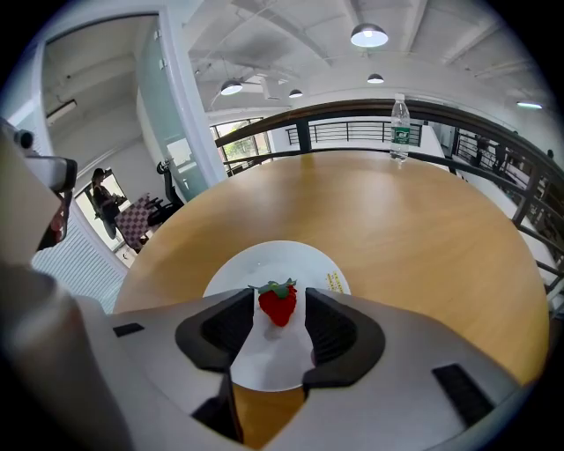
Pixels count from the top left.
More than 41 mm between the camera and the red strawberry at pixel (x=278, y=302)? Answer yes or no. Yes
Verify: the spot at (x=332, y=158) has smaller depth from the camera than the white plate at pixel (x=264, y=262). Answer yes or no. No
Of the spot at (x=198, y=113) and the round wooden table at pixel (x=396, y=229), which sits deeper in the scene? The spot at (x=198, y=113)
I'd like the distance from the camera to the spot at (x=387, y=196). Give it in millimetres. 214 mm
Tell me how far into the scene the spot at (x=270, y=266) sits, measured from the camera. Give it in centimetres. 14.8 cm
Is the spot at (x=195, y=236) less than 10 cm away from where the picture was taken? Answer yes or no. No
